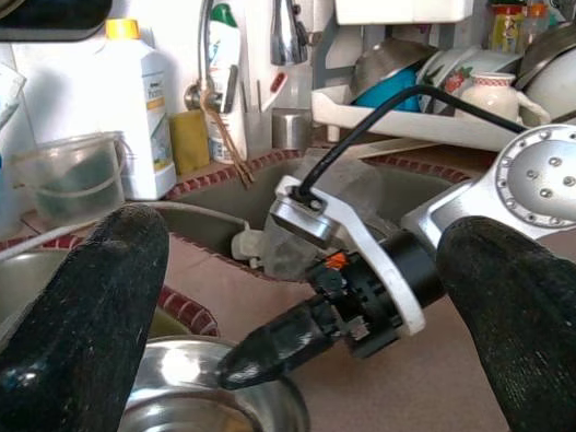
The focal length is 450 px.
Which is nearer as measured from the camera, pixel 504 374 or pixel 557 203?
pixel 504 374

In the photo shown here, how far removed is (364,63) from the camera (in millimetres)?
849

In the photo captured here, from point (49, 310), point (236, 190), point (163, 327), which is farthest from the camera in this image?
point (236, 190)

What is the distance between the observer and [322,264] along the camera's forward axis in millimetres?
271

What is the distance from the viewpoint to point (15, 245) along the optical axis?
0.471 m

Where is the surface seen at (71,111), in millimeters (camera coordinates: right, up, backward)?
(-287, 139, -563)

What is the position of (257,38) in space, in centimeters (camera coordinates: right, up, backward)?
(-5.8, 33.0, -80.1)

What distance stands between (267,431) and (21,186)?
39.5cm

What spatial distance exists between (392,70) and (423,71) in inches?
2.19

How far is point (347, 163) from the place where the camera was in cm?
71.0

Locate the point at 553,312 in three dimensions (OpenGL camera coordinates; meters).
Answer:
(0.040, -0.014, -0.068)

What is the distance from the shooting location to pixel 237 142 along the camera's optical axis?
0.725 m

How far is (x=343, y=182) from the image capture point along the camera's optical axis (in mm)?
709

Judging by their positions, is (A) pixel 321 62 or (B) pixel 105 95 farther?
(A) pixel 321 62

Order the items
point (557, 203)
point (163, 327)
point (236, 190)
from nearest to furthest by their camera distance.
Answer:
point (557, 203) → point (163, 327) → point (236, 190)

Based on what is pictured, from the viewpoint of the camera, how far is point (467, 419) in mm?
263

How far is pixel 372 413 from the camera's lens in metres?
0.266

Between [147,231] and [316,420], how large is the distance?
21.2 cm

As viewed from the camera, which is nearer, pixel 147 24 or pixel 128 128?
pixel 128 128

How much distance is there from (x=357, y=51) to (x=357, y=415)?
2.752 ft

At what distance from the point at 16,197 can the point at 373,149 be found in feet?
1.813

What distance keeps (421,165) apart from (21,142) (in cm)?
59.3

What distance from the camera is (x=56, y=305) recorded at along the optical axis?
61 mm
